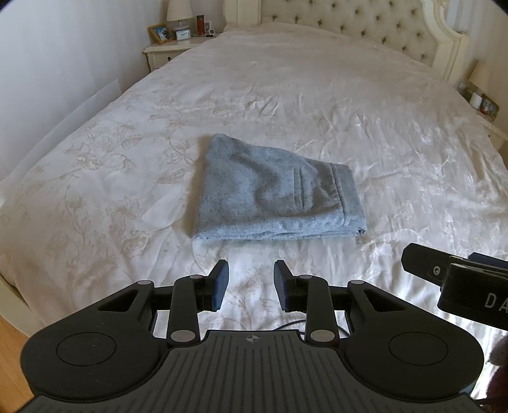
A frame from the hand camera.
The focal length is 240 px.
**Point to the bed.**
x=365, y=105

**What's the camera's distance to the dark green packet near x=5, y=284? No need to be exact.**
Can't see any dark green packet

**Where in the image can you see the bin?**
No bin in this image

